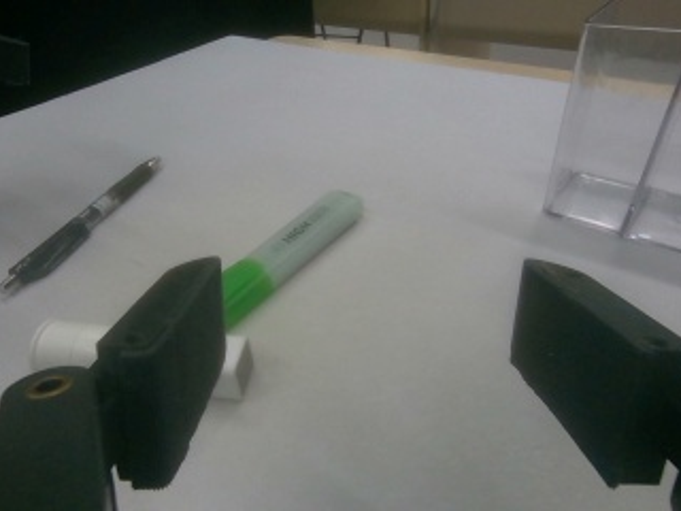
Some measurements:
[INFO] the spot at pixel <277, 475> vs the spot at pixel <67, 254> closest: the spot at pixel <277, 475>
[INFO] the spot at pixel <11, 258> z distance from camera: 272 millimeters
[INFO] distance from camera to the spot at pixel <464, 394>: 181 millimeters
